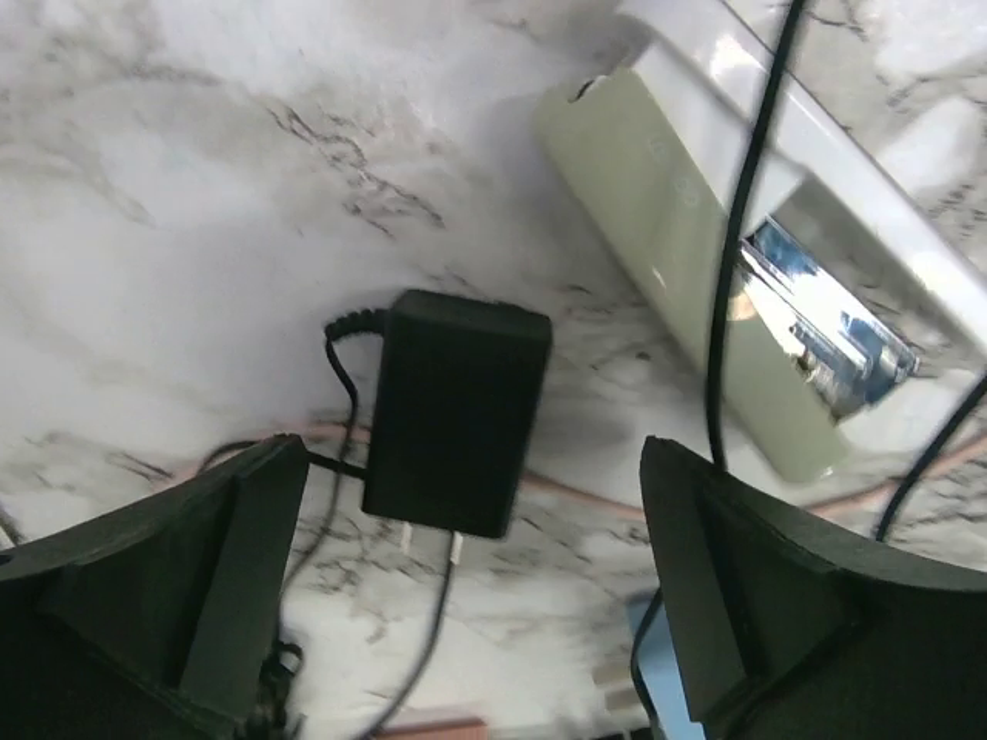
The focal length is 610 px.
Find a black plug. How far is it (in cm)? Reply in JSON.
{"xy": [455, 409], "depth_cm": 13.2}
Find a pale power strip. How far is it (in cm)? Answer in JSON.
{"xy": [680, 278], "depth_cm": 11.6}
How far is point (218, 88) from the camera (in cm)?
12.5
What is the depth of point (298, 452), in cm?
14.3
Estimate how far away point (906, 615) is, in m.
0.054
